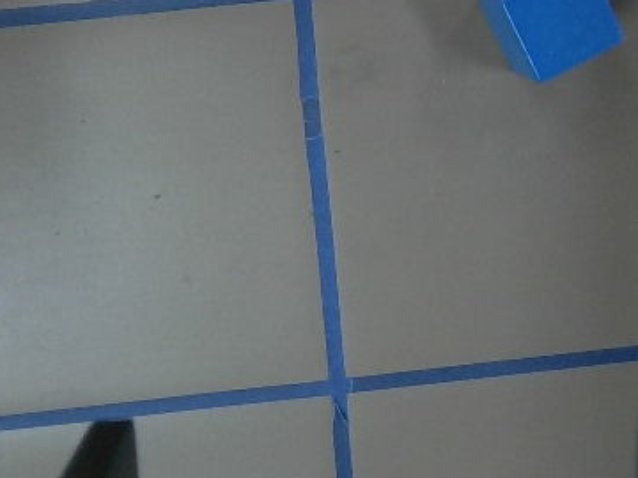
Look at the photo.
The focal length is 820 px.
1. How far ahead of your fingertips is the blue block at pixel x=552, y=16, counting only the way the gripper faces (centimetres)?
Looks like 26.5 centimetres.
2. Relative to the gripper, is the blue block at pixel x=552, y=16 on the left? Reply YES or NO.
NO
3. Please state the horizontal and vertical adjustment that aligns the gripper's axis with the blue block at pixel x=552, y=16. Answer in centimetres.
Move the gripper 10.2 centimetres right and 9.2 centimetres up.
